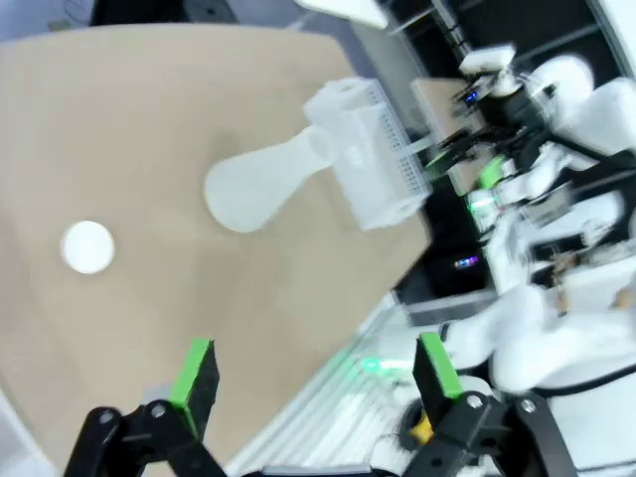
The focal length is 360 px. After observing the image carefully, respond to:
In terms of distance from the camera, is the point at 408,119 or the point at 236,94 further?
the point at 408,119

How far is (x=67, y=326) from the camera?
28.4cm

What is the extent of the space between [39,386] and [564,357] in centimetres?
81.5

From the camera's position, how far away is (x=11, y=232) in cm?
25.9

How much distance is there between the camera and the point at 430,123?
1.581 m

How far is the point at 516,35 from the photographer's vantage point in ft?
11.200

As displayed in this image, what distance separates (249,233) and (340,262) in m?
0.189

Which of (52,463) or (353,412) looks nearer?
(52,463)

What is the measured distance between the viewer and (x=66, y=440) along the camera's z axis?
246 mm

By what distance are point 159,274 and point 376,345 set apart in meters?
0.606

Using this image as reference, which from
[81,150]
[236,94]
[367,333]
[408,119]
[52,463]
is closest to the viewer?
[52,463]

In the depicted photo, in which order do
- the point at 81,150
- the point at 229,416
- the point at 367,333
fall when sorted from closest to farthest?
the point at 81,150
the point at 229,416
the point at 367,333

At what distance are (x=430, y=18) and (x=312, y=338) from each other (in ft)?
15.677

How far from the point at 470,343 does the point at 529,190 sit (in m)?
1.174

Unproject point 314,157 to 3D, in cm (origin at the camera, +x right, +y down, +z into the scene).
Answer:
(-0.2, -9.0, 36.1)

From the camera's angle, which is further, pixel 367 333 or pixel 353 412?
pixel 367 333

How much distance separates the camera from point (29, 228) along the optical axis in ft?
0.901

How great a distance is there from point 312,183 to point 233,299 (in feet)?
0.869

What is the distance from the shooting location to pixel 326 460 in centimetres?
65.1

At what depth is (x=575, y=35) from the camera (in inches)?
115.18

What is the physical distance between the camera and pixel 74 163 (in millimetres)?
324

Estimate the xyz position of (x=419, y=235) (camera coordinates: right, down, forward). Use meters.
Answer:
(0.255, -0.025, 0.864)

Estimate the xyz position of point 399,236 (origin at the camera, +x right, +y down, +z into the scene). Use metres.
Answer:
(0.186, -0.021, 0.790)
